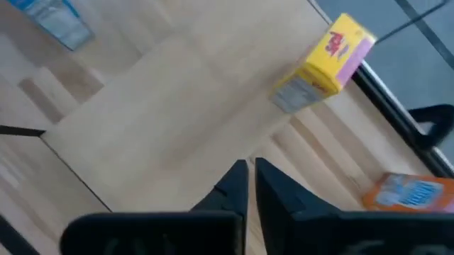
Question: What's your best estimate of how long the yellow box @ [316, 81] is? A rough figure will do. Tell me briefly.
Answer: Roughly 13 cm.

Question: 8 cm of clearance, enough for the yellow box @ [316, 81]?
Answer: Yes.

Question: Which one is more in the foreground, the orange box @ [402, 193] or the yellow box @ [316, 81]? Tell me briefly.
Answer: The nearer one is the yellow box.

